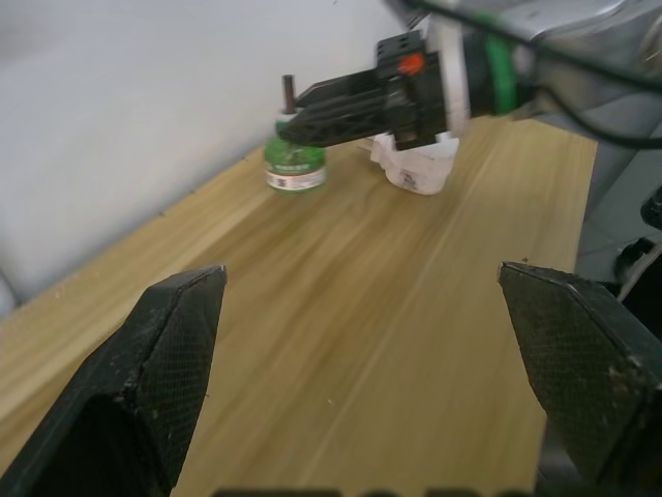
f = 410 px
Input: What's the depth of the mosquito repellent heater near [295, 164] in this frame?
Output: Somewhere near 11.0 inches.
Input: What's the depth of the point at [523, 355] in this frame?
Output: Somewhere near 3.6 inches.
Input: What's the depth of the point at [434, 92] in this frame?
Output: Somewhere near 8.7 inches.
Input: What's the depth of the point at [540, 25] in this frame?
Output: Somewhere near 8.3 inches.
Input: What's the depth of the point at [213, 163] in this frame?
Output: Somewhere near 13.7 inches.
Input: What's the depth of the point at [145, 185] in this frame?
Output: Somewhere near 11.6 inches.
